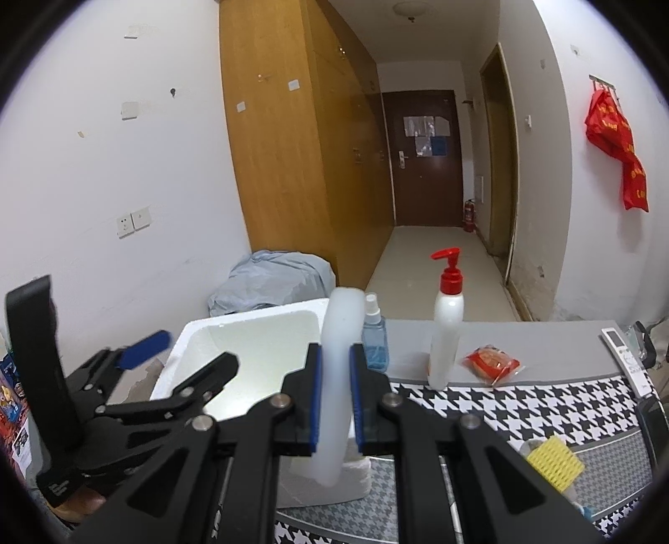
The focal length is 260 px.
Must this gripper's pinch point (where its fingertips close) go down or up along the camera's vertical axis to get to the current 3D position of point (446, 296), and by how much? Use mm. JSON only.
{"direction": "up", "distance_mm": 22}

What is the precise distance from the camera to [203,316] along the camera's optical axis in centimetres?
126.5

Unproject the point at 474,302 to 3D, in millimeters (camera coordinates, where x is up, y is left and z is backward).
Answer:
(-136, -1063, -1746)

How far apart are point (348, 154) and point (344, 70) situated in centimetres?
76.1

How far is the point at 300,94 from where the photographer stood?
1067mm

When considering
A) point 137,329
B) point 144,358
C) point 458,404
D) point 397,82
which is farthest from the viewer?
point 397,82

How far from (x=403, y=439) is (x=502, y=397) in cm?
33.7

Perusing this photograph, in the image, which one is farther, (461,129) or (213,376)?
(461,129)

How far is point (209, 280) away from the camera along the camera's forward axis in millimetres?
1304

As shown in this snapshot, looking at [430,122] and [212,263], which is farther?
[430,122]

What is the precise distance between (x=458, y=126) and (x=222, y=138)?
3097 millimetres

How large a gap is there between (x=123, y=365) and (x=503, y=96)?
297.1 cm

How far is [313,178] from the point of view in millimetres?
1282

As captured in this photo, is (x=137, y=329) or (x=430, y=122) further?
(x=430, y=122)

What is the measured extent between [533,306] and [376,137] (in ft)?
7.67

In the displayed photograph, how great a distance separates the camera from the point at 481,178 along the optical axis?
8.522 ft

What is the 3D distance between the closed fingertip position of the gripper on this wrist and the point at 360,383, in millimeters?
38

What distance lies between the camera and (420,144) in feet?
10.09

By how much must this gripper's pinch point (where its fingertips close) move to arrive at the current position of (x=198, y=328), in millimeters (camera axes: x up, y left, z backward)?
(-14, 158, -132)

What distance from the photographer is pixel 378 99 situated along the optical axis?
106.14 inches

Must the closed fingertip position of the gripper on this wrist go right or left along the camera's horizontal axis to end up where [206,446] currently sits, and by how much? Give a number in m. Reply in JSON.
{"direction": "left", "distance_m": 0.038}

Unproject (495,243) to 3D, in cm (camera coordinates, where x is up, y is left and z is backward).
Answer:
(44.4, -173.7, -235.9)

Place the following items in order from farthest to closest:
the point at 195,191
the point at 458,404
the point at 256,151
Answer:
1. the point at 256,151
2. the point at 195,191
3. the point at 458,404

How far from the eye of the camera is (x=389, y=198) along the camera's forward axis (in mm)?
3357

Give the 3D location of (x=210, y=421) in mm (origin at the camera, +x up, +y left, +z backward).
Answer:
(-43, 39, -65)

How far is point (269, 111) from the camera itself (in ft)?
3.80

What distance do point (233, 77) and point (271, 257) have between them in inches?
47.39
